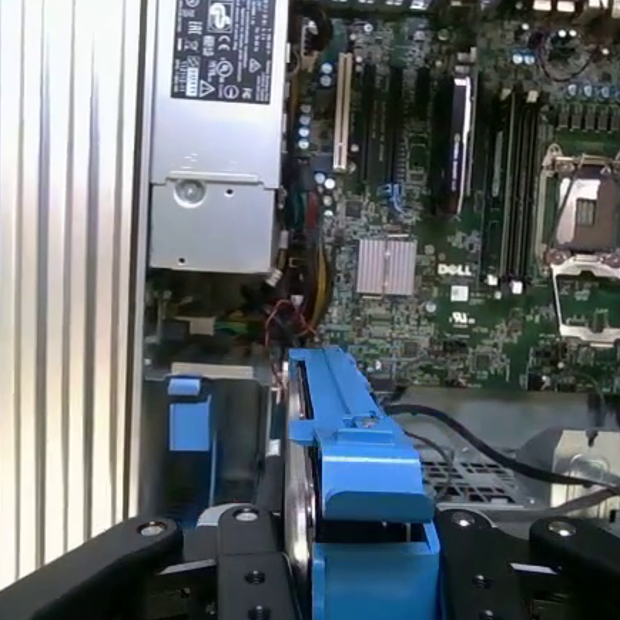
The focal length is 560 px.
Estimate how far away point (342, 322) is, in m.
0.44
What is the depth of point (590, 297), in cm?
44.4
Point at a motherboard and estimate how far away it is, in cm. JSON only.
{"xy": [498, 174], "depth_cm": 42.6}
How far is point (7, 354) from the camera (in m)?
0.46
